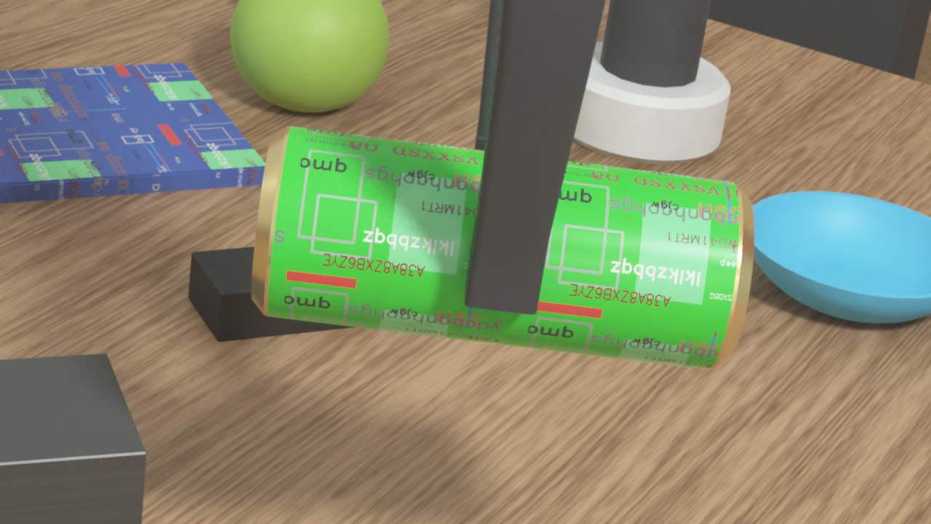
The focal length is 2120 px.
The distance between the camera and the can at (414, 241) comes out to 564 mm.
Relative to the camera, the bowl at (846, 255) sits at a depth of 953 mm.
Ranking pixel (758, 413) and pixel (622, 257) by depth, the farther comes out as pixel (758, 413).
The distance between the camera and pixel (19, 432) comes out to 632 mm.
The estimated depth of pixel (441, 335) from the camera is 584 mm.
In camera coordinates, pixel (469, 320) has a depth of 575 mm.
